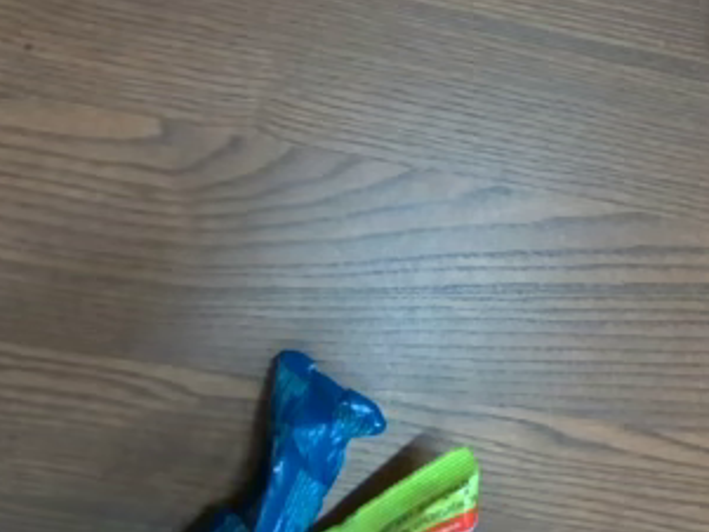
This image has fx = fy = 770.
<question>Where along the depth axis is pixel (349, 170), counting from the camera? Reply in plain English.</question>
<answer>From the lens, pixel (349, 170) is about 40.5 centimeters away.</answer>
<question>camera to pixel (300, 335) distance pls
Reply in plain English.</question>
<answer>Pixel (300, 335) is at a depth of 39.7 centimeters.</answer>
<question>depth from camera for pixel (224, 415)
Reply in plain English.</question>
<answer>Pixel (224, 415) is at a depth of 39.0 centimeters.</answer>
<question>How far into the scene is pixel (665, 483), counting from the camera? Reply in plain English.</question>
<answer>The scene depth at pixel (665, 483) is 41.3 centimeters.</answer>
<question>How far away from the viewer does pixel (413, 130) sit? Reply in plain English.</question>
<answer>The camera is separated from pixel (413, 130) by 41.1 centimeters.</answer>
